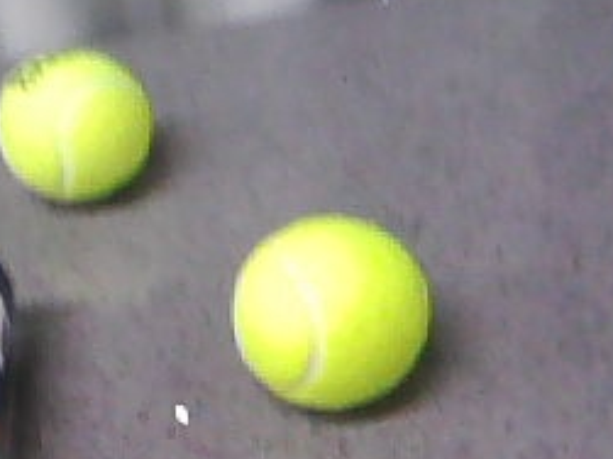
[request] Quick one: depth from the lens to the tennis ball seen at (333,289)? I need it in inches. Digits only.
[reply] 15.3
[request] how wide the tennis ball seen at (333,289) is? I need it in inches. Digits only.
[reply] 2.6
